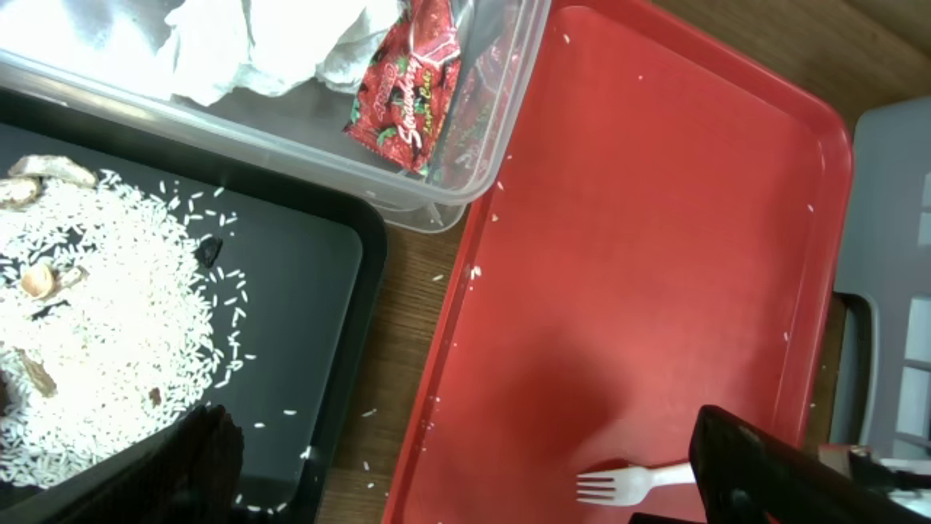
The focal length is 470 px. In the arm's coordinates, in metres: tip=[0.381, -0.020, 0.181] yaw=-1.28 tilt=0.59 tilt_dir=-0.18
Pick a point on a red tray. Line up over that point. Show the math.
Red tray: at (637, 313)
Going straight down, the gripper lands at: (372, 341)
Error right in the picture ≈ 0.183 m
Error up in the picture ≈ 0.014 m
Picture right, in the arm's axes = (cos(yaw), sin(yaw)) = (cos(-1.28), sin(-1.28)) = (0.287, -0.958)
Picture up, in the arm's axes = (-sin(yaw), cos(yaw)) = (0.958, 0.287)
Move = error right × picture right + error up × picture up = 0.183 × (0.287, -0.958) + 0.014 × (0.958, 0.287) = (0.066, -0.171) m
Target = tip + move = (0.381, -0.020) + (0.066, -0.171) = (0.447, -0.191) m
Distance to move = √(0.066² + (-0.171)²) = 0.183 m
Already lined up (within 0.02 m)? 0.183 ≥ 0.02, so no
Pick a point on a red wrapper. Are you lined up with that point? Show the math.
Red wrapper: at (409, 80)
Going straight down, the gripper lands at: (372, 341)
Error right in the picture ≈ 0.016 m
Error up in the picture ≈ 0.150 m
Picture right, in the arm's axes = (cos(yaw), sin(yaw)) = (cos(-1.28), sin(-1.28)) = (0.287, -0.958)
Picture up, in the arm's axes = (-sin(yaw), cos(yaw)) = (0.958, 0.287)
Move = error right × picture right + error up × picture up = 0.016 × (0.287, -0.958) + 0.150 × (0.958, 0.287) = (0.148, 0.028) m
Target = tip + move = (0.381, -0.020) + (0.148, 0.028) = (0.529, 0.008) m
Distance to move = √(0.148² + 0.028²) = 0.151 m
Lined up (within 0.02 m)? 0.151 ≥ 0.02, so no
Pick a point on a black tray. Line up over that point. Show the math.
Black tray: at (309, 245)
Going straight down, the gripper lands at: (372, 341)
Error right in the picture ≈ -0.037 m
Error up in the picture ≈ 0.055 m
Picture right, in the arm's axes = (cos(yaw), sin(yaw)) = (cos(-1.28), sin(-1.28)) = (0.287, -0.958)
Picture up, in the arm's axes = (-sin(yaw), cos(yaw)) = (0.958, 0.287)
Move = error right × picture right + error up × picture up = -0.037 × (0.287, -0.958) + 0.055 × (0.958, 0.287) = (0.042, 0.051) m
Target = tip + move = (0.381, -0.020) + (0.042, 0.051) = (0.423, 0.031) m
Distance to move = √(0.042² + 0.051²) = 0.066 m
Already lined up (within 0.02 m)? 0.066 ≥ 0.02, so no
